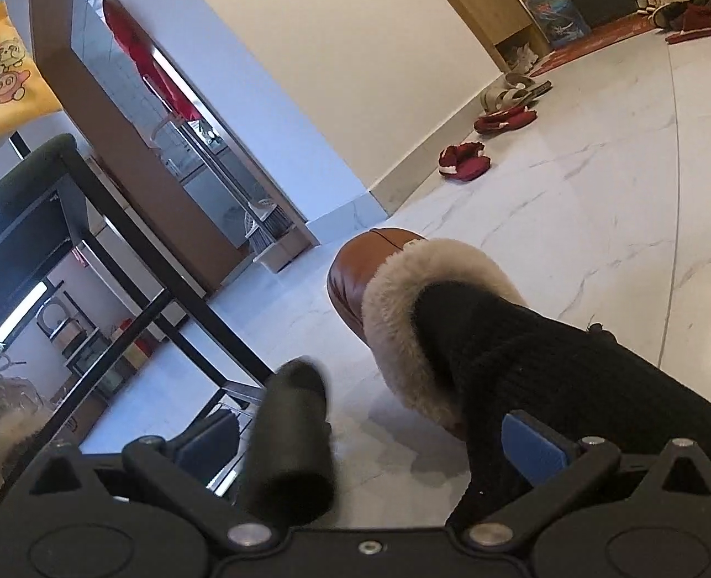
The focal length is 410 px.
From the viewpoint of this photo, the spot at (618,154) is 56.8 cm away.
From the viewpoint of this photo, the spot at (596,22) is 172.9 cm away.
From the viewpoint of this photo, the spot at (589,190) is 54.6 cm away.
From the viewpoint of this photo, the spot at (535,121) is 100.0 cm away.
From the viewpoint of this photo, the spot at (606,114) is 72.2 cm away.
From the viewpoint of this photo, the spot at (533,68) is 174.9 cm away.
